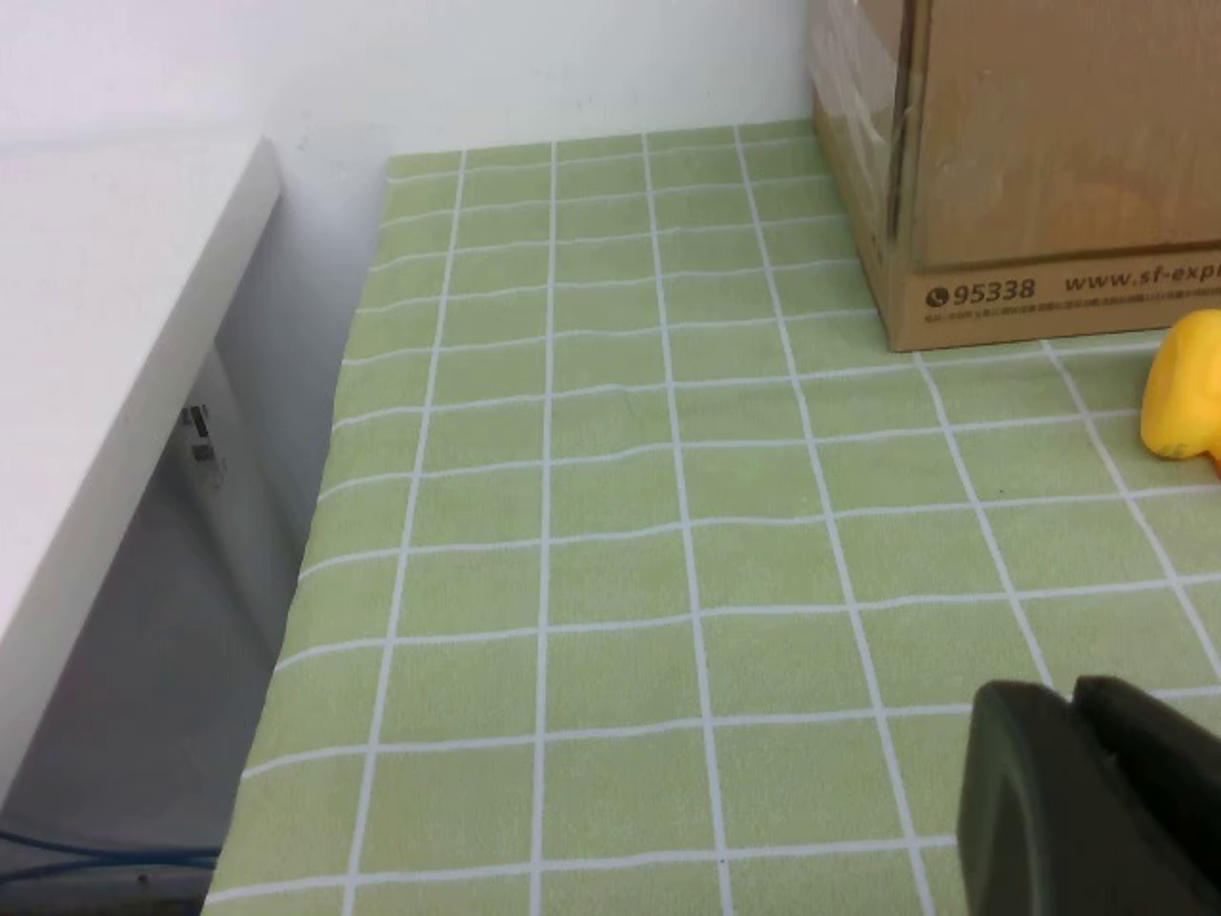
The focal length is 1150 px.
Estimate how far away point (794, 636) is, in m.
0.344
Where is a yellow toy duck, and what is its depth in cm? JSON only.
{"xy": [1179, 415], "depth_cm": 37.3}
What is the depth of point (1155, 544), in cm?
36.0
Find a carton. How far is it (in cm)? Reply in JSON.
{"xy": [1023, 147], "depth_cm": 38.2}
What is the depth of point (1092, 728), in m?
0.098
